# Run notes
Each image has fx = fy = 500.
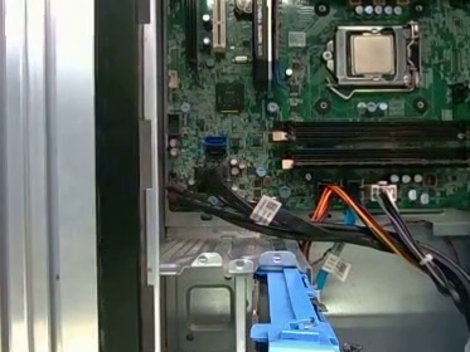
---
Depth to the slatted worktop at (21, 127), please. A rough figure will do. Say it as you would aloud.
Sixteen inches.

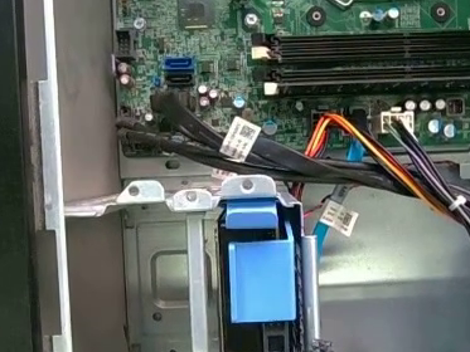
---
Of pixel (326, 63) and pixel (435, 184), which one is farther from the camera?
Pixel (326, 63).

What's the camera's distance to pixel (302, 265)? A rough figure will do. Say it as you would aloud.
Seven inches.

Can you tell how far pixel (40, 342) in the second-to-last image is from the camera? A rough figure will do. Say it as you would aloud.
Sixteen inches.

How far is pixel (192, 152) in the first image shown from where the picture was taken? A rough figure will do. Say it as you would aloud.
Fifteen inches.

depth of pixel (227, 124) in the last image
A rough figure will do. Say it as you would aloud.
Twelve inches.

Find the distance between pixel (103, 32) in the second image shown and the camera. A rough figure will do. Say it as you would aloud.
Eleven inches.

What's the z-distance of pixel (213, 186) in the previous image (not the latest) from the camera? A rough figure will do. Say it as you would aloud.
Thirteen inches.

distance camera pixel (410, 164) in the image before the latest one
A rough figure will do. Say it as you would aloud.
Fifteen inches.

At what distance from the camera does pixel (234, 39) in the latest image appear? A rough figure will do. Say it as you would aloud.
Twelve inches.

